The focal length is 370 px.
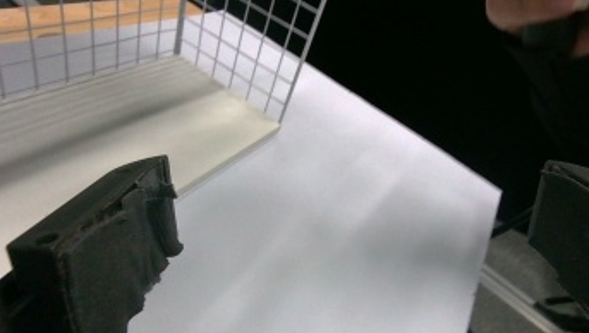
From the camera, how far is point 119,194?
0.07 meters

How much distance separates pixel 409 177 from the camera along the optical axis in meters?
0.43

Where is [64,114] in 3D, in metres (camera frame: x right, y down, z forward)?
(-0.188, -0.043, 0.316)

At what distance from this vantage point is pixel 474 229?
0.40 meters

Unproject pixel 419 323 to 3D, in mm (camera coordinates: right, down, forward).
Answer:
(101, 126, 295)

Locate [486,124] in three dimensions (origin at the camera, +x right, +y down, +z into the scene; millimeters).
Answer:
(575, -126, 1074)

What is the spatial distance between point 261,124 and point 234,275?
6.77 inches

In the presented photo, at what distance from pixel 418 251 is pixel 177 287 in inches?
8.59

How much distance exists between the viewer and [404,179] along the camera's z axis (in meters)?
0.43

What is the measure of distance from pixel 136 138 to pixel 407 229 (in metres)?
0.27

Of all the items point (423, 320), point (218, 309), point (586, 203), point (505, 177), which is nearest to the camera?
point (586, 203)

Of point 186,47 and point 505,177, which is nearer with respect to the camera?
point 186,47

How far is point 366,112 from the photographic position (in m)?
0.52

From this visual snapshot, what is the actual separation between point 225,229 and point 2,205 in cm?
14.3

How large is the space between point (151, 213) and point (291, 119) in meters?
0.37

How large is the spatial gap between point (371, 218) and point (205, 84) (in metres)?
0.23

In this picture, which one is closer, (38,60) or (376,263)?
(376,263)

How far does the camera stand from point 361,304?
0.29 m

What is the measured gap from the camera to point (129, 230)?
0.238 ft

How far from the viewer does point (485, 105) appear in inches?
40.78

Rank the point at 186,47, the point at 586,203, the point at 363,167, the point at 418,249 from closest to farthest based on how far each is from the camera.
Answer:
the point at 586,203, the point at 418,249, the point at 363,167, the point at 186,47

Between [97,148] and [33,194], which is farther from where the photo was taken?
[97,148]

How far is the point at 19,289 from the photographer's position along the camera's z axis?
57 millimetres
